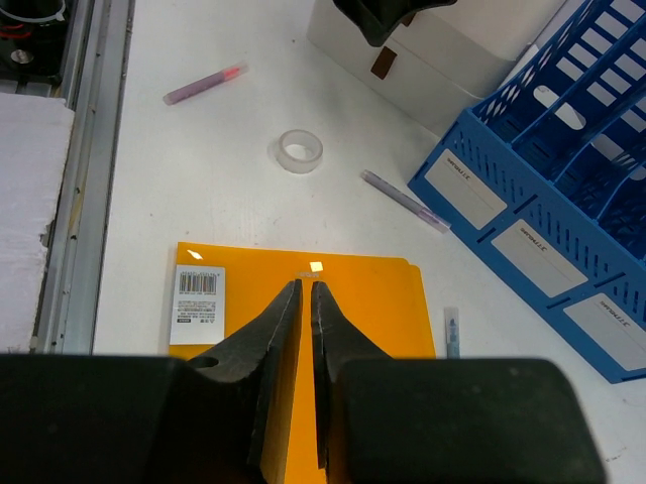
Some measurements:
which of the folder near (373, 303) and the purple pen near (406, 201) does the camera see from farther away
The purple pen
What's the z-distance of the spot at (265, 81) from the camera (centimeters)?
50.5 centimeters
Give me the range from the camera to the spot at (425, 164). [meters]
0.447 meters
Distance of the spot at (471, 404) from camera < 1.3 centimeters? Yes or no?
No
